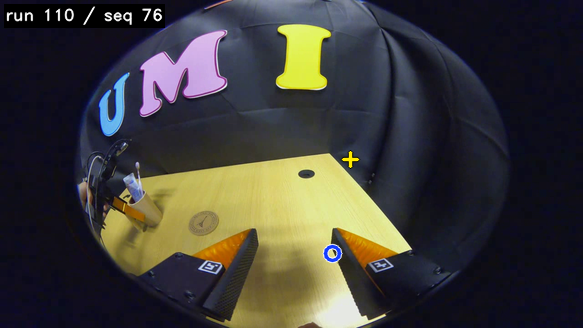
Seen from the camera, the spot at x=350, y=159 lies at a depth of 61 cm.
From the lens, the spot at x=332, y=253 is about 21 cm away.
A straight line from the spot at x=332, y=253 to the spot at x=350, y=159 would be 48 cm long.
